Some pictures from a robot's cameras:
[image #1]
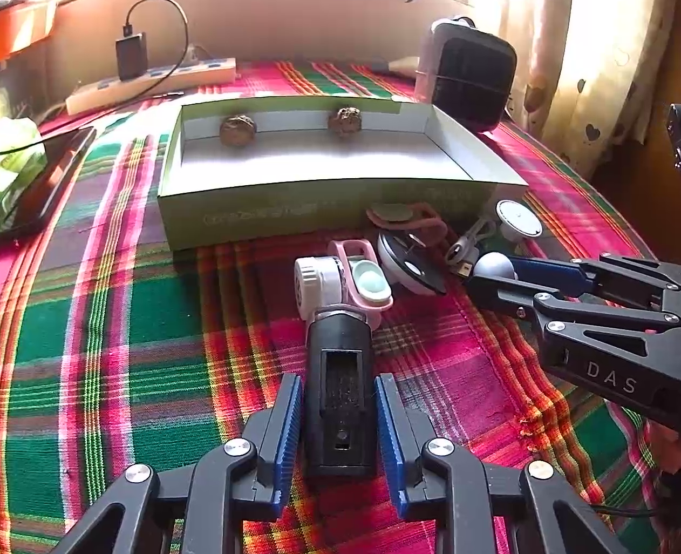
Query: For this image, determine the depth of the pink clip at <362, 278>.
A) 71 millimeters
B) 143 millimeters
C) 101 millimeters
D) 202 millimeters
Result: B) 143 millimeters
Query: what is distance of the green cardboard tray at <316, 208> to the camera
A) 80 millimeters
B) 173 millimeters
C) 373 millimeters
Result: B) 173 millimeters
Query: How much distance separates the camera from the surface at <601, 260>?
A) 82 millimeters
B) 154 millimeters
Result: B) 154 millimeters
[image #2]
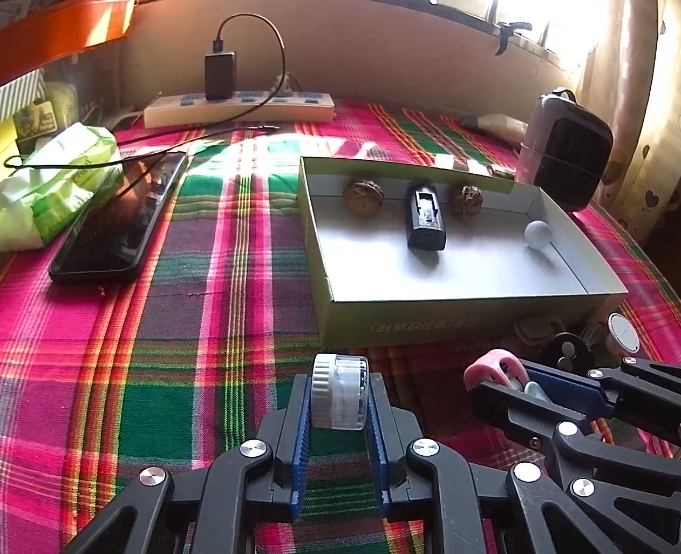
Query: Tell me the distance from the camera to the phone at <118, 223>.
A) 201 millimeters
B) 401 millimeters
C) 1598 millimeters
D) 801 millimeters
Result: A) 201 millimeters
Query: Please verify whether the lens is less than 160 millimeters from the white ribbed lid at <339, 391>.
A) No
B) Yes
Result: B) Yes
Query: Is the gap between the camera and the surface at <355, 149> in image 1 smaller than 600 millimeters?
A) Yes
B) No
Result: A) Yes
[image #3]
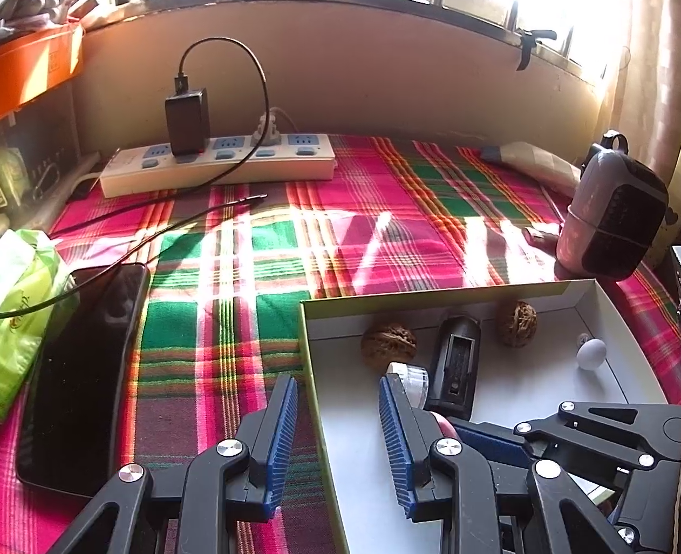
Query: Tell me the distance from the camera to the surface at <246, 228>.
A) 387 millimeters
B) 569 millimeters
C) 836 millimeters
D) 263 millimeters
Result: D) 263 millimeters
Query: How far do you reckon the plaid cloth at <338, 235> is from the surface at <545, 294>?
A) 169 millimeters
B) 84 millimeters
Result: A) 169 millimeters
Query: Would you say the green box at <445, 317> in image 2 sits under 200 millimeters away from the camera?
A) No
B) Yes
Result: B) Yes
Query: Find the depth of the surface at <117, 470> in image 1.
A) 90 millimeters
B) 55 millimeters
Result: A) 90 millimeters
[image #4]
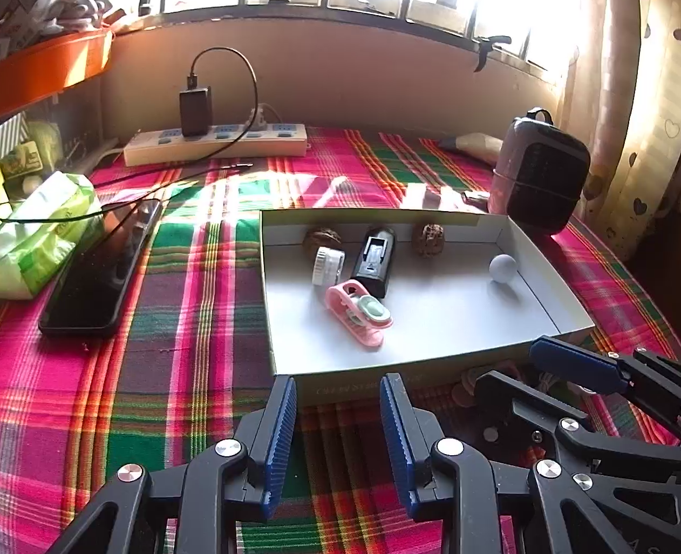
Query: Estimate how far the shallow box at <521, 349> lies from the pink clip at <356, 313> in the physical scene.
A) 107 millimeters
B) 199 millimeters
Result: A) 107 millimeters
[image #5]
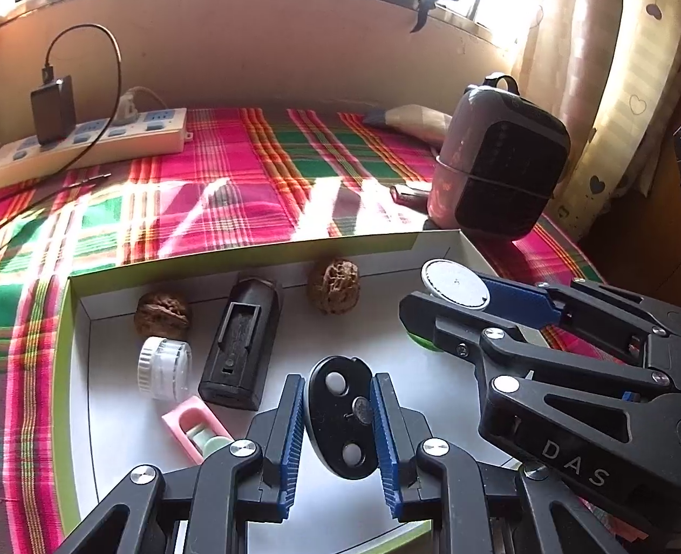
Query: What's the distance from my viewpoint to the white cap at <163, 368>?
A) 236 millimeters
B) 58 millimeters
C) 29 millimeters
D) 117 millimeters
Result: D) 117 millimeters
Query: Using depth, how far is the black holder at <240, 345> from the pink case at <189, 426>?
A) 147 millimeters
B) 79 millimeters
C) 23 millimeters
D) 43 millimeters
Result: D) 43 millimeters
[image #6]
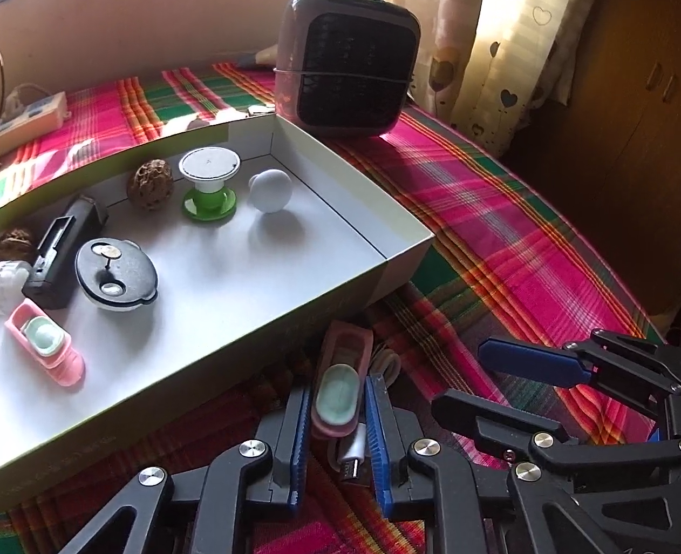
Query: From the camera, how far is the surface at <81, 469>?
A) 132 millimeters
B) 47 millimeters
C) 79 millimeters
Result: C) 79 millimeters
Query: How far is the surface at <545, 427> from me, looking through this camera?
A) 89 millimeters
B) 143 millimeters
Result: A) 89 millimeters
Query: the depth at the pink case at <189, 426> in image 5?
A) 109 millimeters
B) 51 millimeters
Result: A) 109 millimeters
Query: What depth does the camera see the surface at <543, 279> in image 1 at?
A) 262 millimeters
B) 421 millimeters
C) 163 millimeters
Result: C) 163 millimeters
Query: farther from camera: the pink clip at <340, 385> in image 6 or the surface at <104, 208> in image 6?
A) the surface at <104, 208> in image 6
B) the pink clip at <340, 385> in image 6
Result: A) the surface at <104, 208> in image 6
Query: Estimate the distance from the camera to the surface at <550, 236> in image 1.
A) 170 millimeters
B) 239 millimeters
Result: B) 239 millimeters
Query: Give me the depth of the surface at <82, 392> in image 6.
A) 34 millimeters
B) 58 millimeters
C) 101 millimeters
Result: C) 101 millimeters
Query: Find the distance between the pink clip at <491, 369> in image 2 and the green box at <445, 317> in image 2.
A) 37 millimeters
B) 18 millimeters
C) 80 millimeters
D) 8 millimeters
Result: A) 37 millimeters
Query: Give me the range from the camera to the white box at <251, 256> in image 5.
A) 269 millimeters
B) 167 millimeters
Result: B) 167 millimeters
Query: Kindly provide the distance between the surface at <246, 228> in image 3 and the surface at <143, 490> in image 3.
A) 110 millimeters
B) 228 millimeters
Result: B) 228 millimeters
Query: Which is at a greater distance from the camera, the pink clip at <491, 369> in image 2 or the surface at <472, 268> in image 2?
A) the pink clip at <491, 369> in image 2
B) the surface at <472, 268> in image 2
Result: B) the surface at <472, 268> in image 2
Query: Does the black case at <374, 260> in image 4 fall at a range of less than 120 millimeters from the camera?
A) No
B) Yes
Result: A) No
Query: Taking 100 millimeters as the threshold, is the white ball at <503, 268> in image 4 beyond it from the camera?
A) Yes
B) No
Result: A) Yes
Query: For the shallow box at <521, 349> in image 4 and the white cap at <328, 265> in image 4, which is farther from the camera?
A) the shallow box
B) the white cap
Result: B) the white cap
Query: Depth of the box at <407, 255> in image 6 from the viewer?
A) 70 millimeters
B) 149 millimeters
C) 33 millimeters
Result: B) 149 millimeters
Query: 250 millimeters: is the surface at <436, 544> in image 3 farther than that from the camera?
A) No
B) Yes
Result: A) No
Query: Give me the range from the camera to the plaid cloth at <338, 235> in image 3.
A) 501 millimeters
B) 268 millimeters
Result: B) 268 millimeters
